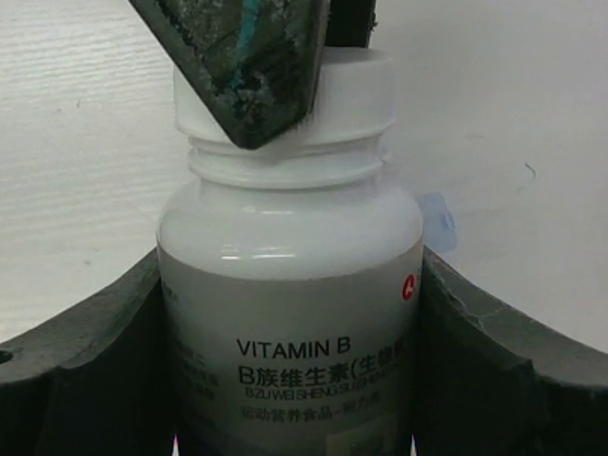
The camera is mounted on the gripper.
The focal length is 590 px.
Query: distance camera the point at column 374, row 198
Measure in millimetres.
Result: 99mm
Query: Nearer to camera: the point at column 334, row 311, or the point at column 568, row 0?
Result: the point at column 334, row 311
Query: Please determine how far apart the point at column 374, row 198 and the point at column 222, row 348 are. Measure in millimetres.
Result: 35mm
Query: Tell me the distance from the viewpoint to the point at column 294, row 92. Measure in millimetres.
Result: 78mm
